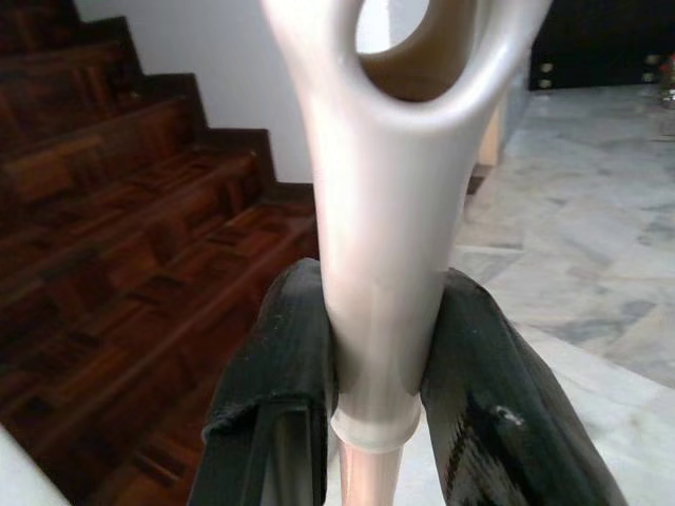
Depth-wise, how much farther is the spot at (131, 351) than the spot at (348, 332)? by 28.9 inches
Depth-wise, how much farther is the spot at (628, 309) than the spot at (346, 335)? by 42.5 inches
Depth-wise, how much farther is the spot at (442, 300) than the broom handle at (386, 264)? by 0.8 inches
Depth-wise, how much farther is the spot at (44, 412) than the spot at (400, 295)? by 27.3 inches
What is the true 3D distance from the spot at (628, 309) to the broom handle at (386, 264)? Roughly 52.8 inches.
